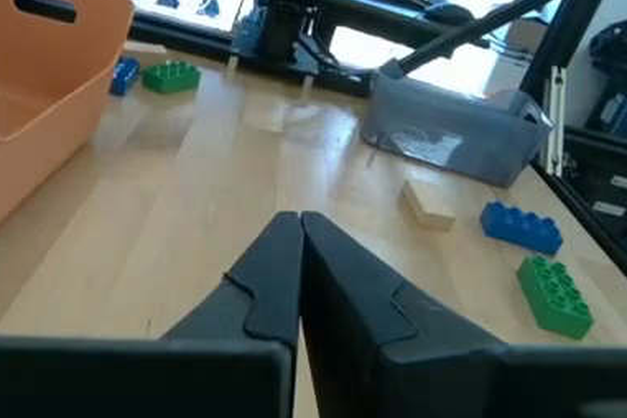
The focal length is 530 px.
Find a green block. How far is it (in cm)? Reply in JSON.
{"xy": [558, 305], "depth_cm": 38.0}
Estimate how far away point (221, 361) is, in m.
0.035
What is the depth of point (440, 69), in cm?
75.9
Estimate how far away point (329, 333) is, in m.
0.078
